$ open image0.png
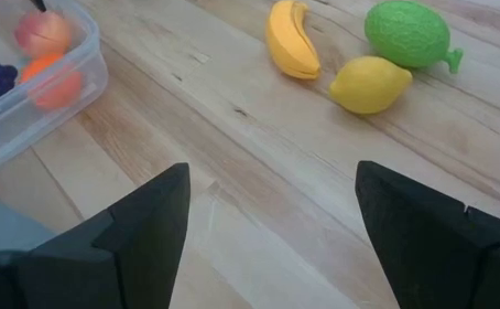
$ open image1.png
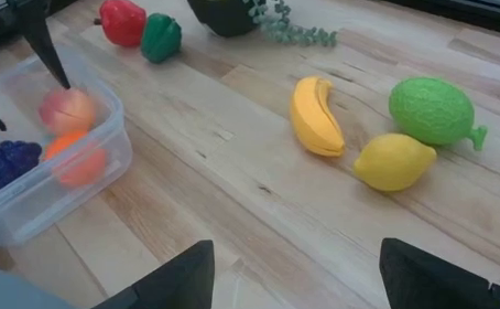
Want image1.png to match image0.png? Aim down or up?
Down
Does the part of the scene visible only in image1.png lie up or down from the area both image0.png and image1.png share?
Up
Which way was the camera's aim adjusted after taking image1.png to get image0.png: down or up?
Down
